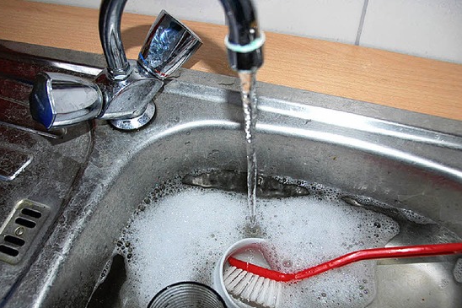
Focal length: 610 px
breadth of the faucet handle at (63, 99) (mm): 38
larger object (the white plastic ring at (246, 46) vs the faucet handle at (63, 99)): faucet handle
Euclidean the faucet handle at (63, 99)–the white plastic ring at (246, 46) (mm): 152
